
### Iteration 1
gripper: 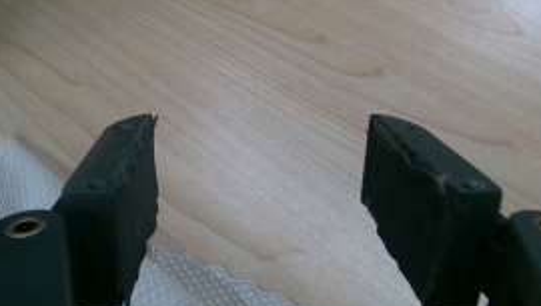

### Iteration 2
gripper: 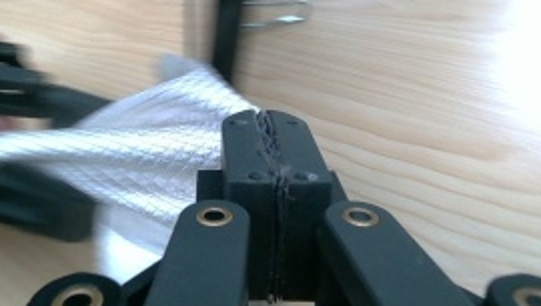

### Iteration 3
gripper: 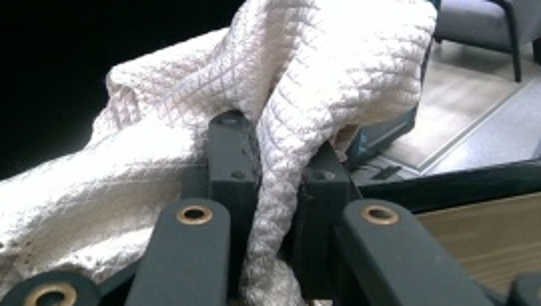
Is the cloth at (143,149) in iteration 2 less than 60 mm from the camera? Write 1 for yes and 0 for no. 0
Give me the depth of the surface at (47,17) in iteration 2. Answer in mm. 365
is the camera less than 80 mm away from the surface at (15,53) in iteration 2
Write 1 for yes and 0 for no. 0
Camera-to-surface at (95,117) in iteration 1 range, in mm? 204
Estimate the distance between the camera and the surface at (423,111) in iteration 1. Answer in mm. 213
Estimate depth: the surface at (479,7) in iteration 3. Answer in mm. 3027
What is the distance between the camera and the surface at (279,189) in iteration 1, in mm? 196
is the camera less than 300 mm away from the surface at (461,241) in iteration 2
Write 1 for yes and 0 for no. 1
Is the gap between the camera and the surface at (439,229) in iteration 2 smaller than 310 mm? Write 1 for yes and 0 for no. 1
